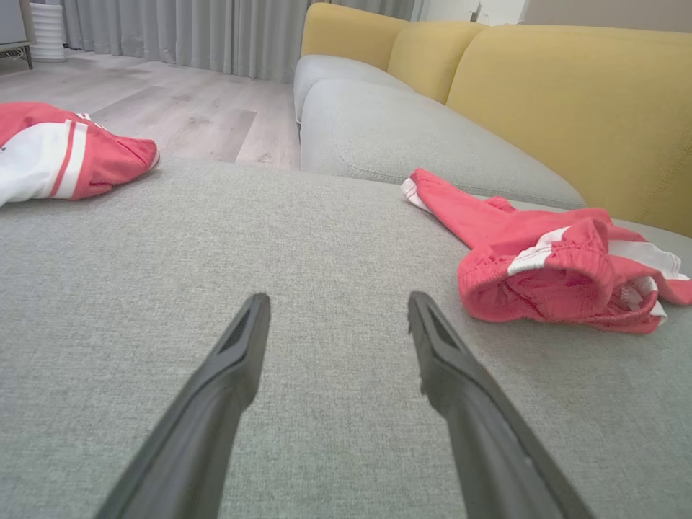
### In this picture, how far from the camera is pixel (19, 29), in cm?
202.4

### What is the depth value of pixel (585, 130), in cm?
82.1

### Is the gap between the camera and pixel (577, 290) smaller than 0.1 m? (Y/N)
N

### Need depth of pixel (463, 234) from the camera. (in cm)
31.9

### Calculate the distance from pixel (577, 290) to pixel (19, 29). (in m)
3.133

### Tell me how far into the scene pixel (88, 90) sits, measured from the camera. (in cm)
197.7

